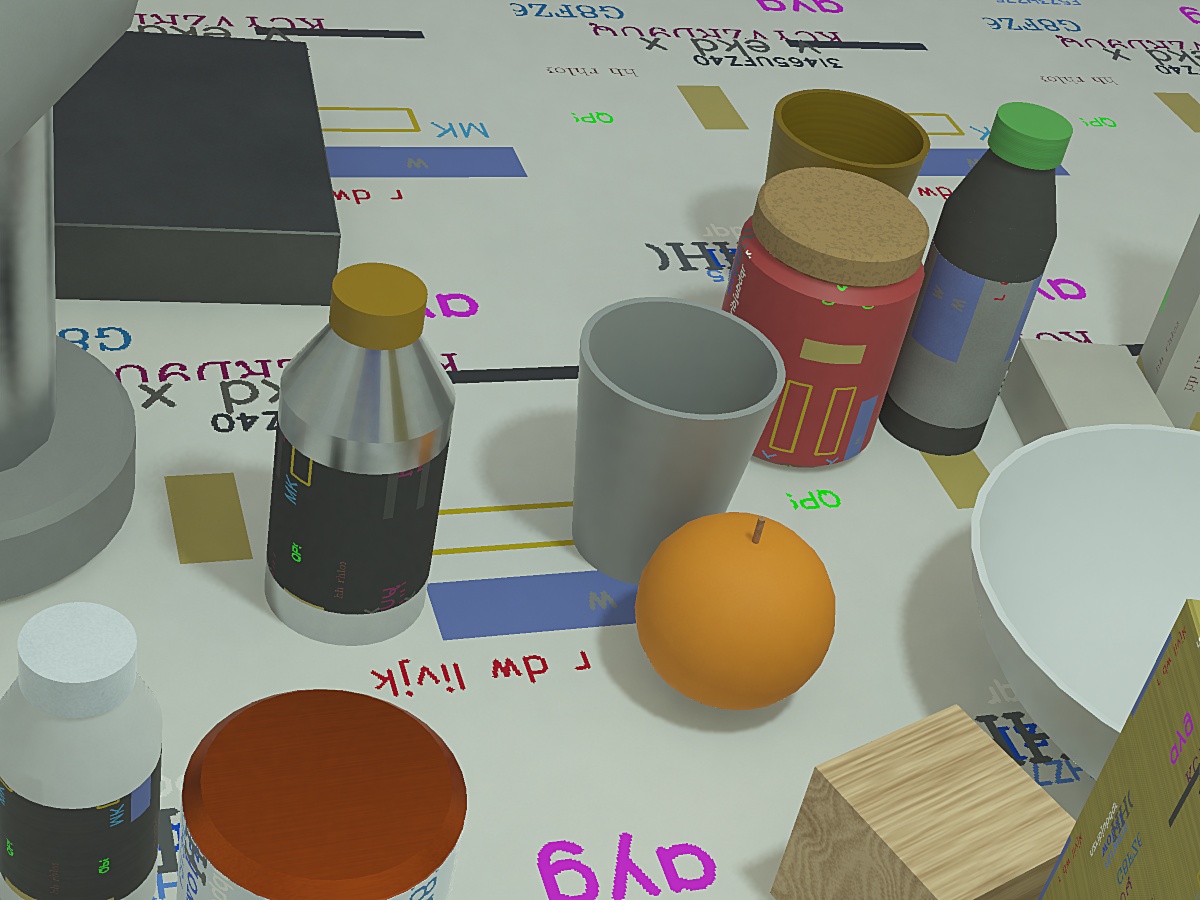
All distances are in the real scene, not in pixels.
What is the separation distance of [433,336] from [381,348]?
21.5 cm

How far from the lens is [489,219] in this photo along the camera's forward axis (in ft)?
2.85

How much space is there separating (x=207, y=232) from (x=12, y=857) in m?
0.32

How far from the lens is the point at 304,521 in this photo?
0.60 metres

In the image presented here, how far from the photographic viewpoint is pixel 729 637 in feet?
1.96

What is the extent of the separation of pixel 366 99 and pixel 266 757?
1.890 feet

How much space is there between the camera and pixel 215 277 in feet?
2.52

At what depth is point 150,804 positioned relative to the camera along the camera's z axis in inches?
19.93

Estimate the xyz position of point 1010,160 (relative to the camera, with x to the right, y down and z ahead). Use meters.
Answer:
(0.158, -0.112, 0.706)

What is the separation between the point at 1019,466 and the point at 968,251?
9.7 cm

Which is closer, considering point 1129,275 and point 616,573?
point 616,573

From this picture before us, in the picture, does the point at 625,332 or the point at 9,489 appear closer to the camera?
the point at 9,489

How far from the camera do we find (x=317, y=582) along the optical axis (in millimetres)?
615

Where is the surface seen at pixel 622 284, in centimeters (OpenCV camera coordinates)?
(1.0, -7.6, 84.5)

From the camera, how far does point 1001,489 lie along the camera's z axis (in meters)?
0.67

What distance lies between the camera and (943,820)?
534 millimetres

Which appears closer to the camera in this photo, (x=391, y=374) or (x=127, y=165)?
(x=391, y=374)
